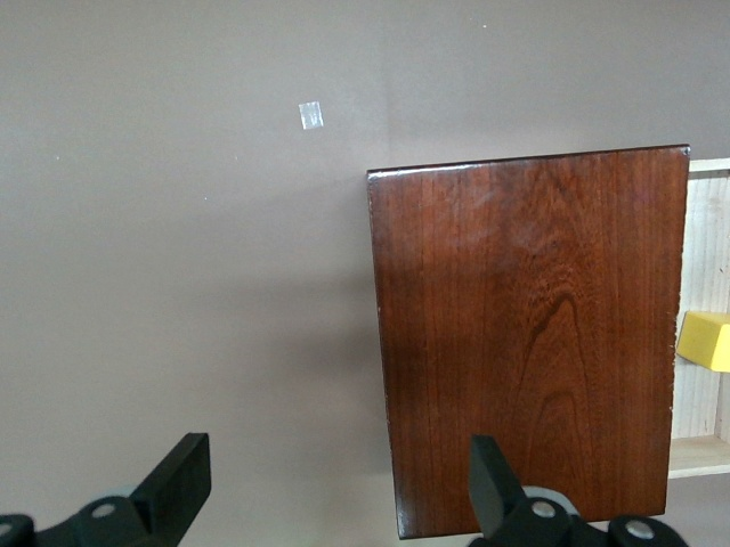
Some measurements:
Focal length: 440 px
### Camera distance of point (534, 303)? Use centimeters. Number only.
36.9

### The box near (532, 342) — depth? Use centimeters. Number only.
37.6

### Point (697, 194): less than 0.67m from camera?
Yes

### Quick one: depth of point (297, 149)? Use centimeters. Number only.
54.1

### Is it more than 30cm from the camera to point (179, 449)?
No

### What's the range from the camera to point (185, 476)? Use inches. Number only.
5.2

